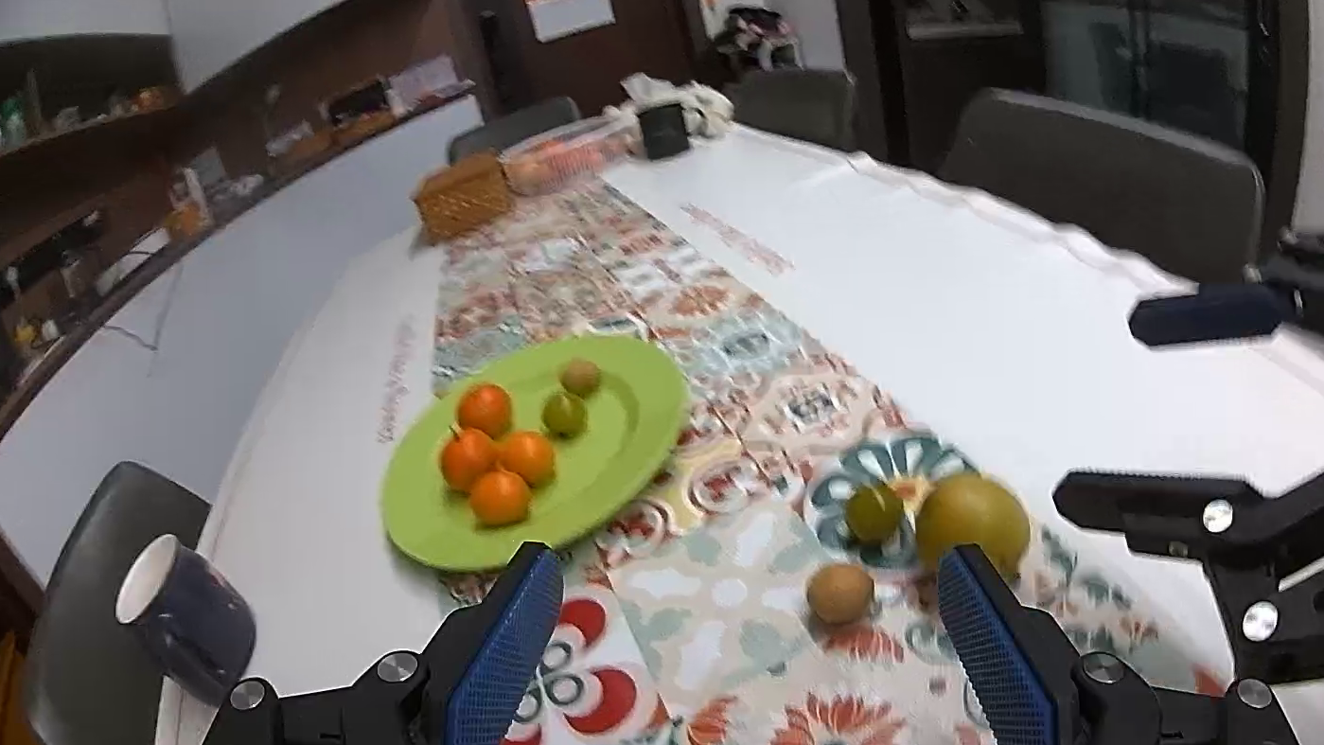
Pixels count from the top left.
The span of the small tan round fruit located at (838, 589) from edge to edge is 3 cm.
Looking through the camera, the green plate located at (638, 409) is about 37 cm away.
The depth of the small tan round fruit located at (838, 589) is 23 cm.
